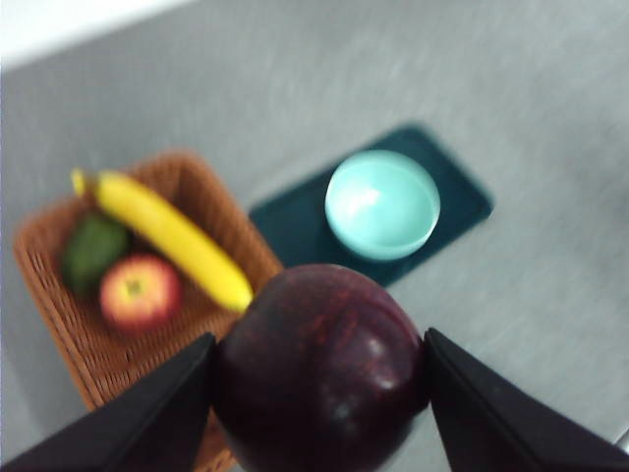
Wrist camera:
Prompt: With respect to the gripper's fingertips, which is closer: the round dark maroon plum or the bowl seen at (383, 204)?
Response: the round dark maroon plum

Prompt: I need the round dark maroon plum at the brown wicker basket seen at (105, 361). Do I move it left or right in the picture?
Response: left

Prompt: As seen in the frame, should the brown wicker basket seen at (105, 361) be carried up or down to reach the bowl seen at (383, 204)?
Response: up

